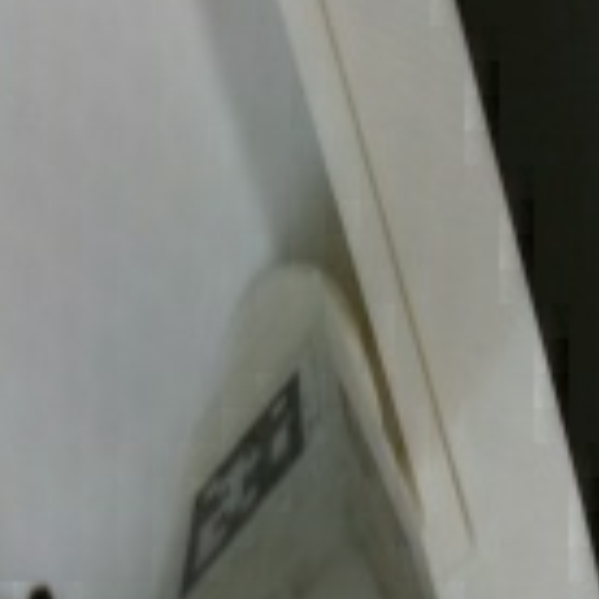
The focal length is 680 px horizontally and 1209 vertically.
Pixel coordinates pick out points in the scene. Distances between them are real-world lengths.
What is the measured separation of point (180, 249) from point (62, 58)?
3.3 cm

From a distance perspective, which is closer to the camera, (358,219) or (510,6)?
(358,219)

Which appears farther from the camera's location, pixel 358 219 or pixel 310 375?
pixel 358 219

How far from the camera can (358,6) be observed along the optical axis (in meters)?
0.12

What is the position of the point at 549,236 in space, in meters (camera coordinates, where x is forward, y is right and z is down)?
(0.157, 0.057, -0.008)

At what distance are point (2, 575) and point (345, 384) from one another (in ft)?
0.33

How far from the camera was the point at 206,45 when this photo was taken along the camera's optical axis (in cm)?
14.6

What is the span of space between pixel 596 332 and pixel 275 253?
0.08 m

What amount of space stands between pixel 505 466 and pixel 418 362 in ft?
0.07

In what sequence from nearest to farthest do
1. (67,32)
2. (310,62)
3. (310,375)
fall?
(310,375) < (310,62) < (67,32)

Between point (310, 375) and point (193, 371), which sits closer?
point (310, 375)

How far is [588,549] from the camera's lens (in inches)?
5.43

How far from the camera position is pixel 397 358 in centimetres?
13.0

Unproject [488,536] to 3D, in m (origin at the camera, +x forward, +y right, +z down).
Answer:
(0.136, 0.037, 0.026)

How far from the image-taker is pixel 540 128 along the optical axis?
0.504 ft

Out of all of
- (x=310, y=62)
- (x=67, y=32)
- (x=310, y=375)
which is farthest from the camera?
(x=67, y=32)

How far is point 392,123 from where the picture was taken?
0.12 metres

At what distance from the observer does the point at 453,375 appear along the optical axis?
0.13 m

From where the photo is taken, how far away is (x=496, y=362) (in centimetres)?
13.1

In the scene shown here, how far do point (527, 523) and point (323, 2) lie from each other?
0.07 metres

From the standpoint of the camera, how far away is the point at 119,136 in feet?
0.48

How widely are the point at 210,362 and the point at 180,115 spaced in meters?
0.03

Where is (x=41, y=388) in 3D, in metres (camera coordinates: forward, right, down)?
(0.154, -0.058, 0.011)
